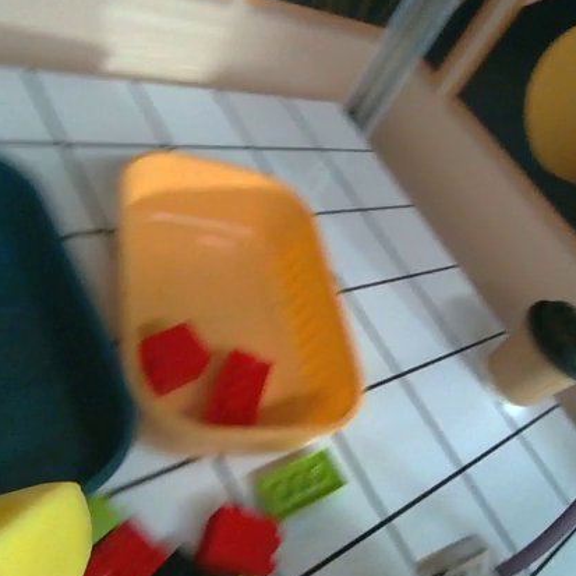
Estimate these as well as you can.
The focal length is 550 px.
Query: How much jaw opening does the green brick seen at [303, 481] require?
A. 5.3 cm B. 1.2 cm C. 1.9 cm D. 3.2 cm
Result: D
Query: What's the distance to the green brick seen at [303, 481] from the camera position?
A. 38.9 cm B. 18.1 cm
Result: A
